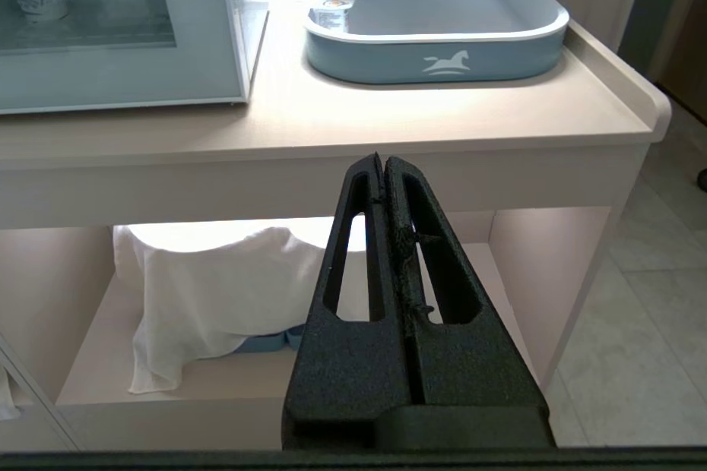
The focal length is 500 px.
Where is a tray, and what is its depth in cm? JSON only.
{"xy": [443, 21], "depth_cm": 77.0}
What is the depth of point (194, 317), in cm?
80.6
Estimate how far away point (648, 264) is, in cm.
155.3
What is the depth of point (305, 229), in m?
0.754
